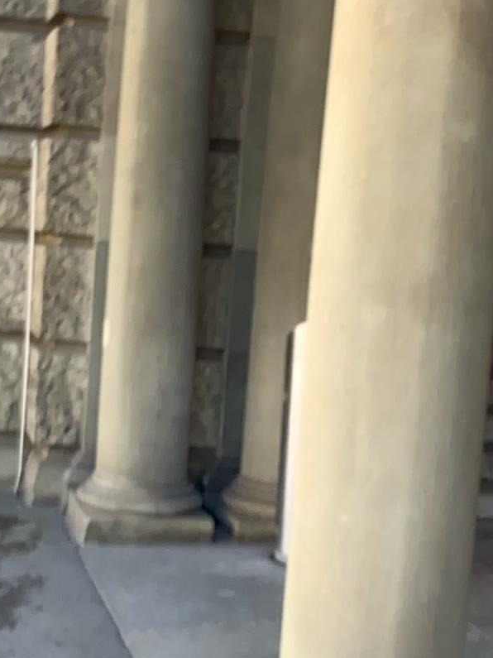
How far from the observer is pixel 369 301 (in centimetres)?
286

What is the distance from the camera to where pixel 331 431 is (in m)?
2.92

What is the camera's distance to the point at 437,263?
2.87 meters

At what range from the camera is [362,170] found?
2859 mm

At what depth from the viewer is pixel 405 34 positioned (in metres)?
2.83

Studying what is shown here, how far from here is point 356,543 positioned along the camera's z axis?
114 inches

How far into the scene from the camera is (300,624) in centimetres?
302
